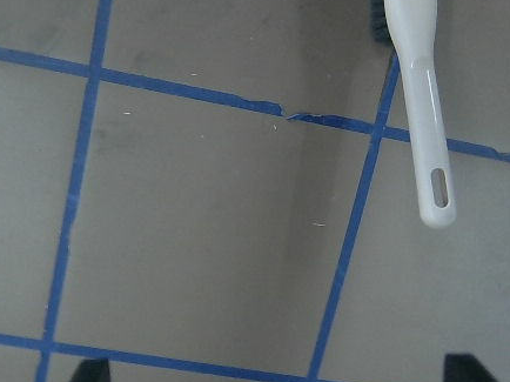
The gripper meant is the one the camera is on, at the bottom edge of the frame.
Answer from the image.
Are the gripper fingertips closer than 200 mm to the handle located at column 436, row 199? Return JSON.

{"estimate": false}

